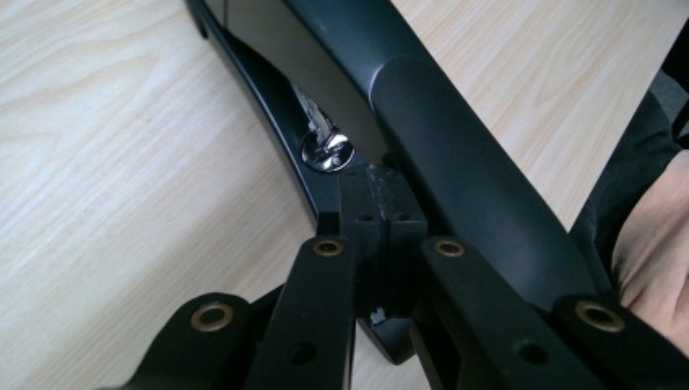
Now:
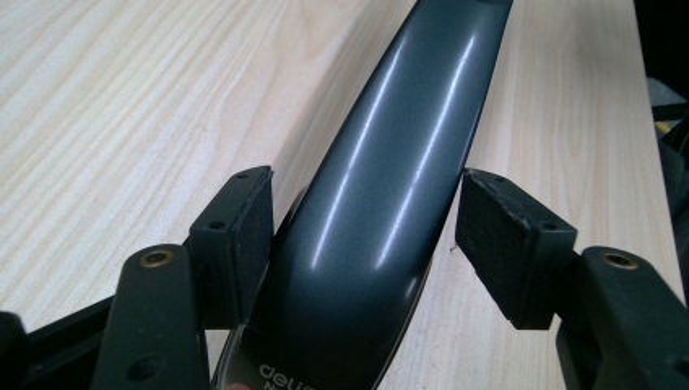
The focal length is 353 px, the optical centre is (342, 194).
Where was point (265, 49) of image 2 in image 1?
out of view
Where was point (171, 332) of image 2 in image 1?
on the gripper
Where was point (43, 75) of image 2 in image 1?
out of view
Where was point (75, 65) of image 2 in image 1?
out of view
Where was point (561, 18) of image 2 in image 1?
out of view
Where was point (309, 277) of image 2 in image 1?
out of view
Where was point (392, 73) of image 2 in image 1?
out of view
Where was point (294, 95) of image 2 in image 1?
out of view
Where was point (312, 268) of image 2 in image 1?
out of view
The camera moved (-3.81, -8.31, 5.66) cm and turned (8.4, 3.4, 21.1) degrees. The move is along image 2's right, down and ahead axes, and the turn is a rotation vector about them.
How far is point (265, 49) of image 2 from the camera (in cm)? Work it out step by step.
Same point in image 1: out of view, so can't triangulate
Depth by eye ~ 21.0 cm
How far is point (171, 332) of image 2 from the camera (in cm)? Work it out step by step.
Same point in image 1: it moves with the camera, so can't triangulate
Depth by eye ~ 5.2 cm
